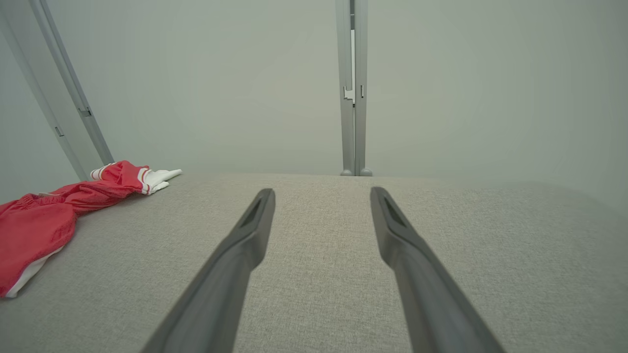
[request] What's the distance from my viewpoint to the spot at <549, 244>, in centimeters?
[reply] ~26.3 cm
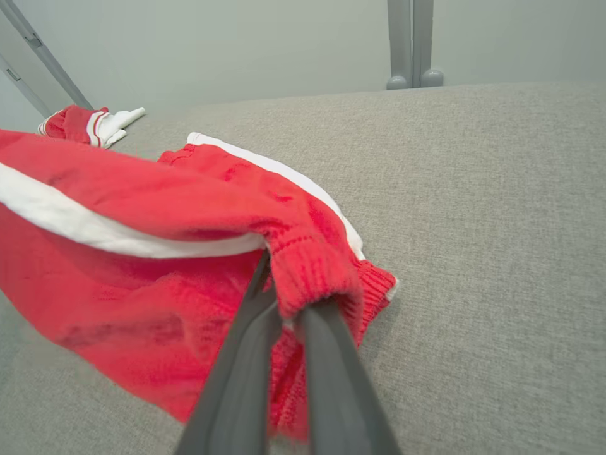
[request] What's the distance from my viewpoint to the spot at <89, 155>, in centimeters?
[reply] ~12.9 cm
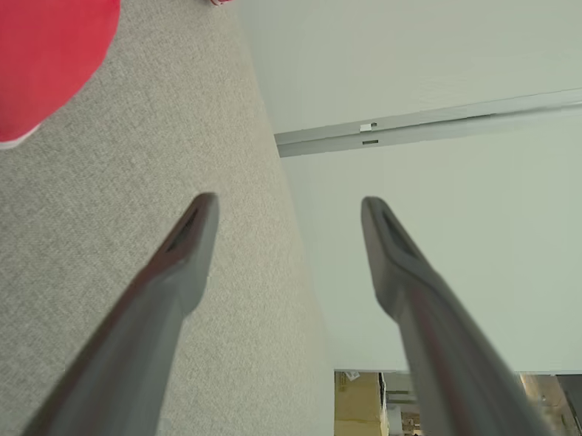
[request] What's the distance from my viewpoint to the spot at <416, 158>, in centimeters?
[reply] ~78.2 cm
